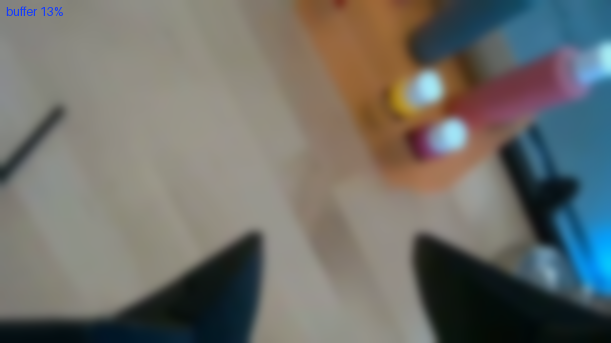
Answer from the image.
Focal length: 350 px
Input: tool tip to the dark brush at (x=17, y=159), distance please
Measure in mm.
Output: It's 281 mm.
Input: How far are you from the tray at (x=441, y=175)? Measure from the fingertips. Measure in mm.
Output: It measures 301 mm.
